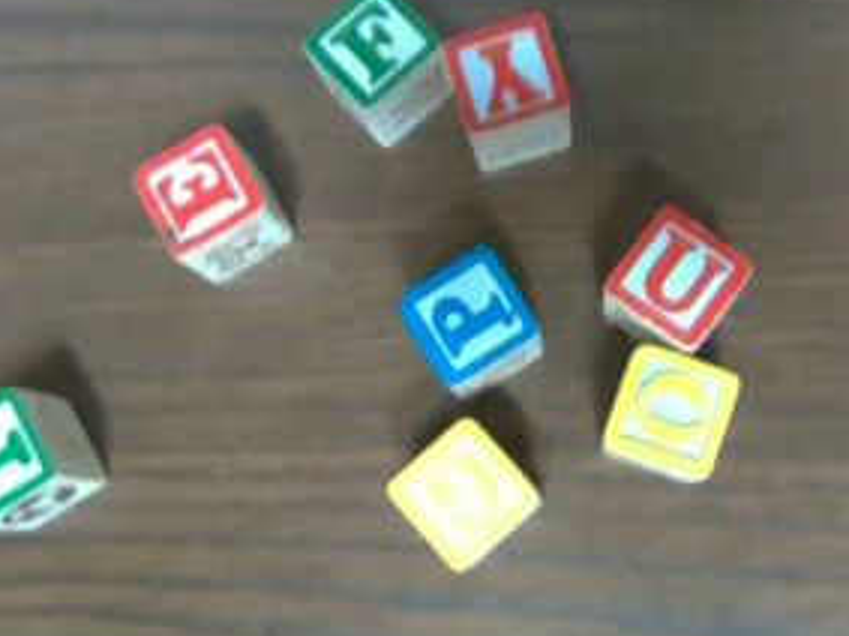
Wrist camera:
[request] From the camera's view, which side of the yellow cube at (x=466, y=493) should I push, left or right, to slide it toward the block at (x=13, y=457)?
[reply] right
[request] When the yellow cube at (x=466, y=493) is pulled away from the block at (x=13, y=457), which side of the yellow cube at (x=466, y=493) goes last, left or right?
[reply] left
